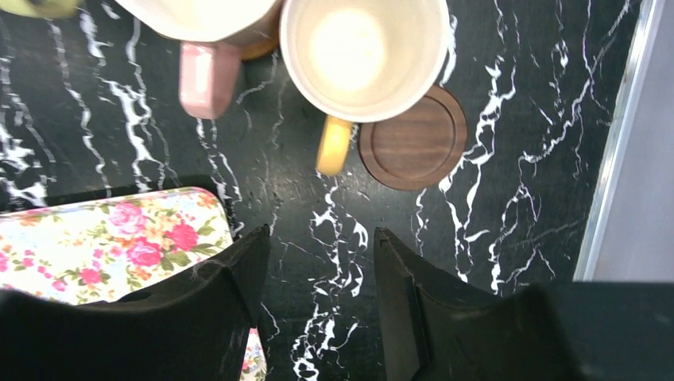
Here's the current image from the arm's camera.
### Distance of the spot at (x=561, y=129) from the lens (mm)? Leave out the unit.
292

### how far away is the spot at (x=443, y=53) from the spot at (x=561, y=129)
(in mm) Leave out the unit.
188

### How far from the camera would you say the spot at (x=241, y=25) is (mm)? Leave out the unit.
145

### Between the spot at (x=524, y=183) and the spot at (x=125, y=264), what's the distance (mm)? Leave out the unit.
365

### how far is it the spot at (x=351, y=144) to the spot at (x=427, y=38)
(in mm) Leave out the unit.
119

